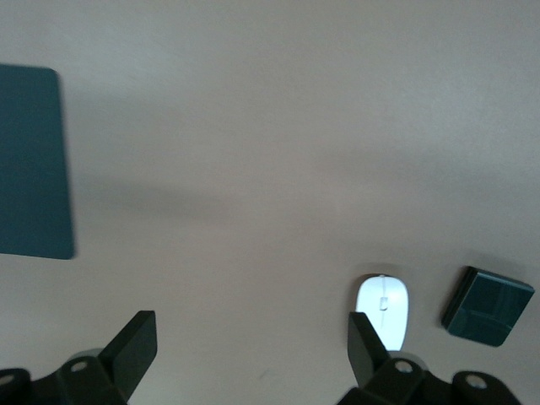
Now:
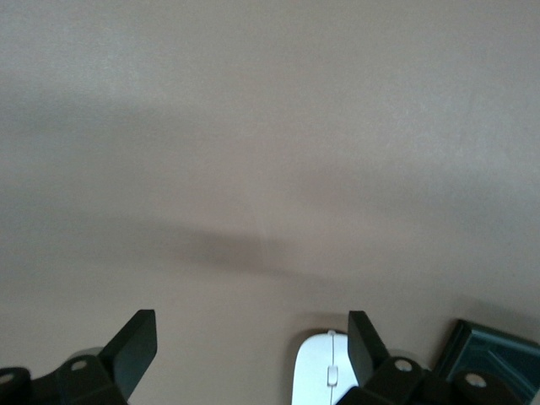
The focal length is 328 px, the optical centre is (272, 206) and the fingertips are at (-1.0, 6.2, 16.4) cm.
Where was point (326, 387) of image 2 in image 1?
[379, 311]
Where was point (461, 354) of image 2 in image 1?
[470, 288]
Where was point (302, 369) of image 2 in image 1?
[363, 299]
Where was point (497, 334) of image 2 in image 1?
[495, 275]
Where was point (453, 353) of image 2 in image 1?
[465, 288]
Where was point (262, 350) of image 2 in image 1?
[334, 289]
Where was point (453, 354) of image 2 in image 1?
[465, 289]
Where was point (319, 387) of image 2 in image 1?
[375, 311]
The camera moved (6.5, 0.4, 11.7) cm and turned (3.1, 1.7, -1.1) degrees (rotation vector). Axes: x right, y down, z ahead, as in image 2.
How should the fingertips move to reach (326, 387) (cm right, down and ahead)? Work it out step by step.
In image 1: (379, 311)
Lens distortion: small
Without the rotation = (379, 311) rotated by (-3.1, -1.7, 1.1) degrees = (368, 332)
Shift in y = 332 - 387 = -55 px
Pixels from centre = 332 - 206 = 126 px
Depth = (focal length * move down - pixels from centre * move ahead) / shift = (328 * 0.4 - 126 * 11.7) / (-55) = (131.2 - 1474.2) / (-55) = -1343 / (-55) = 24.4 cm
Right of the camera = (x - centre x) * depth / focal length = (326 - 272) * 24.4 / 328 = 4.0 cm
Down from the camera = (y - centre y) * depth / focal length = (387 - 206) * 24.4 / 328 = 13.5 cm
From the fingertips = (right, down, depth) - fingertips = (4.0, 13.5, 24.4) - (-1.0, 6.2, 16.4) = (5.0, 7.3, 8.0) cm
If I closed now, would that point be between the fingertips? no
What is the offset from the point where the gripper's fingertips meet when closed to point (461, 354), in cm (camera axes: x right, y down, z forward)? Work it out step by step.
In image 1: (470, 288)
Lens distortion: small
Without the rotation = (470, 288) rotated by (-3.1, -1.7, 1.1) degrees = (458, 309)
Shift in y = 309 - 354 = -45 px
Pixels from centre = 309 - 206 = 103 px
Depth = (focal length * move down - pixels from centre * move ahead) / shift = (328 * 0.4 - 103 * 11.7) / (-45) = (131.2 - 1205.1) / (-45) = -1073.9 / (-45) = 23.9 cm
Right of the camera ~ 13.9 cm
Down from the camera ~ 11.0 cm
From the fingertips = (right, down, depth) - fingertips = (13.9, 11.0, 23.9) - (-1.0, 6.2, 16.4) = (14.9, 4.8, 7.5) cm
If I closed now, would that point be between the fingertips? no
